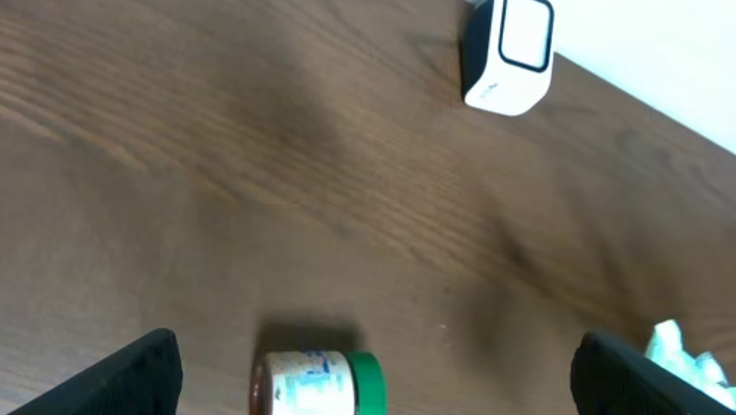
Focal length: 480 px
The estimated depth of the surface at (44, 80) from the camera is 0.361 m.
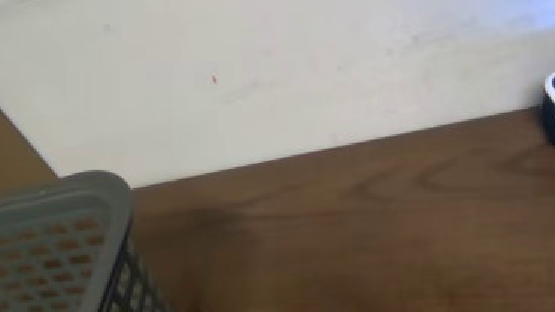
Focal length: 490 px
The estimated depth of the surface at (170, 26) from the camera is 0.642 m.
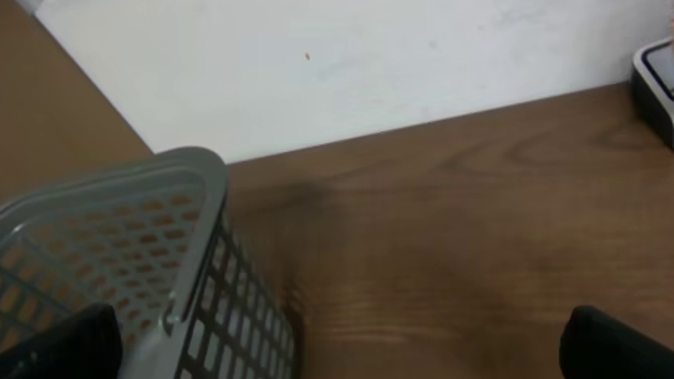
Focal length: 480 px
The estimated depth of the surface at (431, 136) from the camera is 0.727 m.
